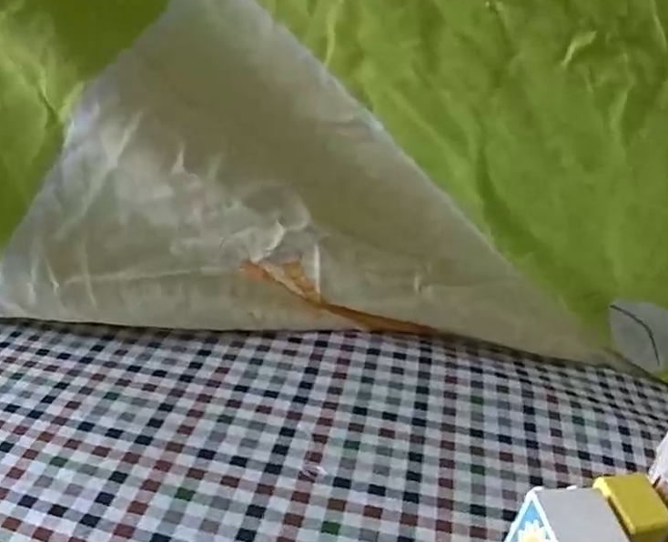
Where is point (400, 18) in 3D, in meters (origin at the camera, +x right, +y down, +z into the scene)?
(0.031, -0.108, 0.218)

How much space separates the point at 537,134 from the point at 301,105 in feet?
0.35

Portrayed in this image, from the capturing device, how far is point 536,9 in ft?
0.68

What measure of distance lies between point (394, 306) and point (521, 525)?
0.14m

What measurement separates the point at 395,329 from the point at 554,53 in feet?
0.56

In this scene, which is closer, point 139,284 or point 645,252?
point 645,252

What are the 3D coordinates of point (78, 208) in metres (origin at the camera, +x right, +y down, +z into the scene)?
(-0.126, -0.036, 0.260)

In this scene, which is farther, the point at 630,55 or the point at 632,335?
the point at 632,335

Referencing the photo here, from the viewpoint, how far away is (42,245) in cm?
25.9

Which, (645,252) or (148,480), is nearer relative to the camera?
(148,480)

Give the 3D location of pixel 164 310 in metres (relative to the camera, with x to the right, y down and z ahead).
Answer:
(-0.088, 0.019, 0.283)

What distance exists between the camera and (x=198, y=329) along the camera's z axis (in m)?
0.30

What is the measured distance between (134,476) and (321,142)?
169mm

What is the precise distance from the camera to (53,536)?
0.16 m

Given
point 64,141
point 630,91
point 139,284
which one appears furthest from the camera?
point 139,284

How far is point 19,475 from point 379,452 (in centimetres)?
15.0

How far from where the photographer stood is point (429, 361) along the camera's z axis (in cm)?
29.2

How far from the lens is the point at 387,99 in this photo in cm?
24.3

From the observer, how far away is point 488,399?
0.881 ft

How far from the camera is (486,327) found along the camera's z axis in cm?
30.2

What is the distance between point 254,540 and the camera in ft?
0.57

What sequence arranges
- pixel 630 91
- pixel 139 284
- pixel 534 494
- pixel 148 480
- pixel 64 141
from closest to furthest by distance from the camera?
pixel 534 494 < pixel 148 480 < pixel 630 91 < pixel 64 141 < pixel 139 284

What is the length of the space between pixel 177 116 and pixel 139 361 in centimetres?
12.3
